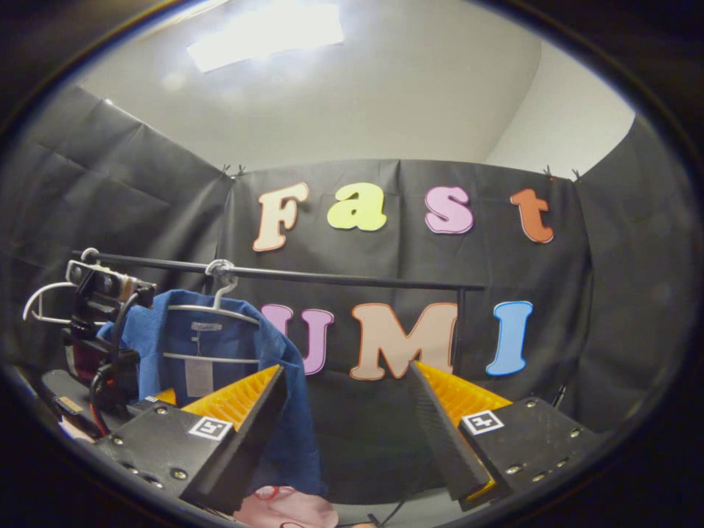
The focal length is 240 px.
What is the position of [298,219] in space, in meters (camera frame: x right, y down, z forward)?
(-0.224, -0.215, 0.957)

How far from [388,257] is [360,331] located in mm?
307

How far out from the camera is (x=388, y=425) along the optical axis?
63.4cm

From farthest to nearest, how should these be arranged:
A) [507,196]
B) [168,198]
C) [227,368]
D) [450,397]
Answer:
[507,196] → [168,198] → [227,368] → [450,397]

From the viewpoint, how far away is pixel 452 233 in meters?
0.815

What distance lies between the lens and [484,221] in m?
0.806

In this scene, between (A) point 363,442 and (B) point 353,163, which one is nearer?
(A) point 363,442

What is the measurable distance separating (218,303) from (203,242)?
765 mm

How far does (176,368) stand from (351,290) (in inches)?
24.35

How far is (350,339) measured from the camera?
2.455ft

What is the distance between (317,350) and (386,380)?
269 mm

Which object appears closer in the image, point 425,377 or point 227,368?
point 425,377

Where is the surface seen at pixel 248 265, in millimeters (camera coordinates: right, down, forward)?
(-444, 7, 939)

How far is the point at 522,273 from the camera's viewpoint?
69.8cm

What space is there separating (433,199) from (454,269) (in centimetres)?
34.6

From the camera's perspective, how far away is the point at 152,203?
647 mm

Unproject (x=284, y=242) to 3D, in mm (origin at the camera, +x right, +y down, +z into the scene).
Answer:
(-280, -103, 934)

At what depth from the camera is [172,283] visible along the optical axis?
718 mm

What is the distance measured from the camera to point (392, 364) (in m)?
0.694

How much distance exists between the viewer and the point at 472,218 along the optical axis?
820 mm

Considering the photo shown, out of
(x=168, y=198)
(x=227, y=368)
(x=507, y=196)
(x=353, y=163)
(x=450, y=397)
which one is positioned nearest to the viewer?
(x=450, y=397)

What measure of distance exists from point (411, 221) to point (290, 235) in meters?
0.491

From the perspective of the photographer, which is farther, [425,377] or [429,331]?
[429,331]
